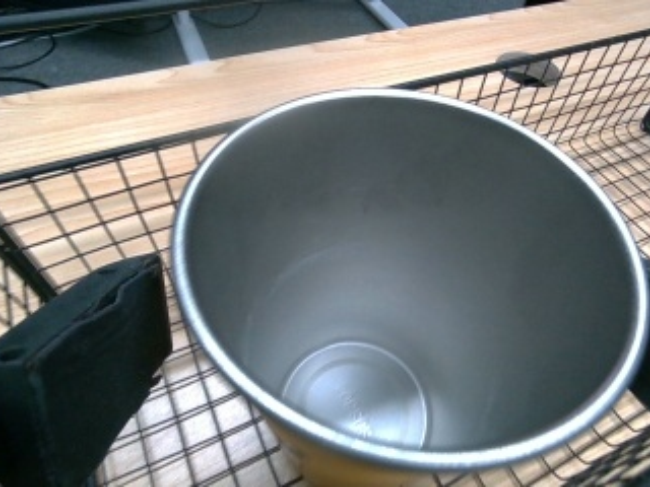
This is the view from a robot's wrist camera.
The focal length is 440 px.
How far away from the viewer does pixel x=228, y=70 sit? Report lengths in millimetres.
about 312 mm
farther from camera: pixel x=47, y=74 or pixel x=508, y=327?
pixel x=47, y=74
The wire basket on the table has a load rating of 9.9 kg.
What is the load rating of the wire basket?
9.9 kg
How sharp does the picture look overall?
Slightly soft and grainy
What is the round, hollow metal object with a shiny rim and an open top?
Cup
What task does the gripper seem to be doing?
It seems to be picking up a cup from a wire basket or placing it there.
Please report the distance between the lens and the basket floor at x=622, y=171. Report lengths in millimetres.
about 263 mm
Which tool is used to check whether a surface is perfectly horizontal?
A spirit level
